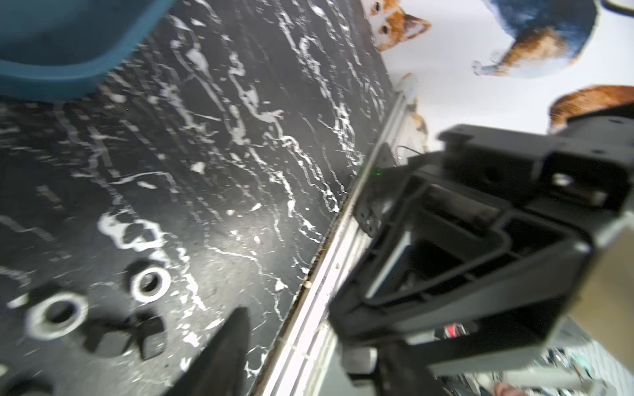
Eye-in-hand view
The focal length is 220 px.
Question: Distance, please: fingertips to the silver nut at (150, 281). [millimeters] No need to be exact. Leave out the unit.
Answer: 147

Question: How close are the fingertips to the dull grey metal hex nut at (51, 332), distance-wise in millimeters? No need to be exact. Leave out the unit.
Answer: 166

